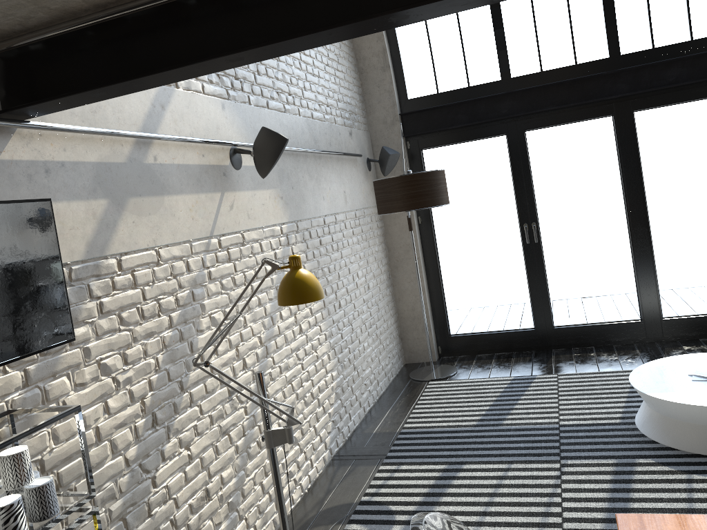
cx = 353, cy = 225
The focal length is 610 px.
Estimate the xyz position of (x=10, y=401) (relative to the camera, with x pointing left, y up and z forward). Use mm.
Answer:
(1117, -573, 1987)

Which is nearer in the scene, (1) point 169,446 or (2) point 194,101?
(1) point 169,446

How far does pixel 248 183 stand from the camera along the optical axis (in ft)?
12.3

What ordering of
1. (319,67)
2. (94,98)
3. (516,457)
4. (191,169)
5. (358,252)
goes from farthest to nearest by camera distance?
1. (358,252)
2. (319,67)
3. (516,457)
4. (191,169)
5. (94,98)

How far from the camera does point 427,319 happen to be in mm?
6452

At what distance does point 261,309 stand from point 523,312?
540 centimetres

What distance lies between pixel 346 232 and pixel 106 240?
298 centimetres

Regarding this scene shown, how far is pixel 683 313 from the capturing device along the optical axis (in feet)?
22.4

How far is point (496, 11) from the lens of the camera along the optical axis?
6.00 m

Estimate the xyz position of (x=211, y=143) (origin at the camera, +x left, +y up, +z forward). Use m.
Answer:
(0.77, 0.44, 3.30)

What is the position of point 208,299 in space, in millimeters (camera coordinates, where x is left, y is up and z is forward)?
(752, -382, 3162)

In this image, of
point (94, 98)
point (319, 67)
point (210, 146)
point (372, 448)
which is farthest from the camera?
point (319, 67)

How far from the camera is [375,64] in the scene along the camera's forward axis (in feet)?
20.8

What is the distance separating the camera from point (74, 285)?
2.32 m

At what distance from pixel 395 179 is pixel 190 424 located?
7.50 feet

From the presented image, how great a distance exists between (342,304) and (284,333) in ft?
3.67

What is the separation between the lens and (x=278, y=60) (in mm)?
4449

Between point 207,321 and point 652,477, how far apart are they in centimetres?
260

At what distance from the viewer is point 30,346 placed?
1.63 metres

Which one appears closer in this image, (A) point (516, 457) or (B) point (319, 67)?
(A) point (516, 457)

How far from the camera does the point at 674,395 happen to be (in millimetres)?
3756

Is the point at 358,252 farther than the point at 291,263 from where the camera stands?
Yes

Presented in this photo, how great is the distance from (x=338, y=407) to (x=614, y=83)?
12.9 feet
